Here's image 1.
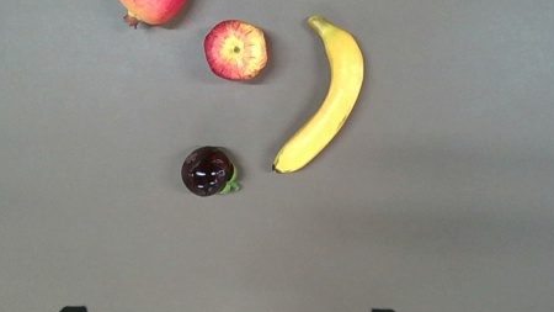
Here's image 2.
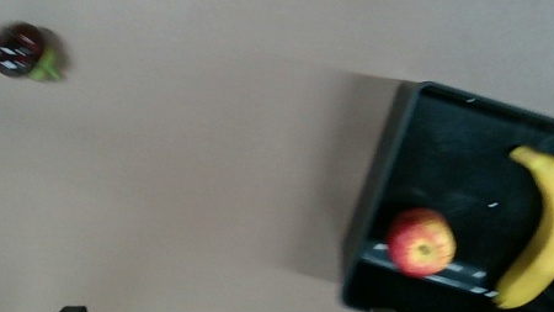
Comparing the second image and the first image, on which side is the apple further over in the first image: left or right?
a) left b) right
a) left
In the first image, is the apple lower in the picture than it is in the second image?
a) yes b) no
b) no
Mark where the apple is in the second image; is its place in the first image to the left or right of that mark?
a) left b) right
a) left
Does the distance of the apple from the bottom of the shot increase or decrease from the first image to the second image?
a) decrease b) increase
a) decrease
